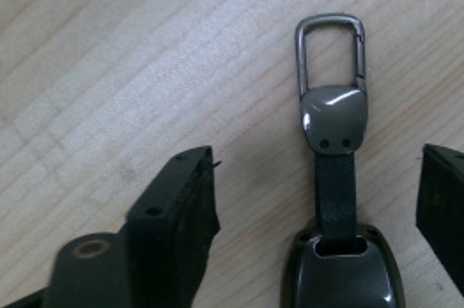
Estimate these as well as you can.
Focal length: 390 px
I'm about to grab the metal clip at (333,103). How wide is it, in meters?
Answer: 0.021 m
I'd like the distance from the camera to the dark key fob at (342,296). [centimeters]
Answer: The camera is 11.1 cm from the dark key fob at (342,296).
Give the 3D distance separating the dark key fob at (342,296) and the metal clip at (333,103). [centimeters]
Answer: About 5.7 cm, straight-line.
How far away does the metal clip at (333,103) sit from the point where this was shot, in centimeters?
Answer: I'd estimate 11.8 cm.
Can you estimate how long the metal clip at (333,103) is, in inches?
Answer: Looks like 1.7 in.
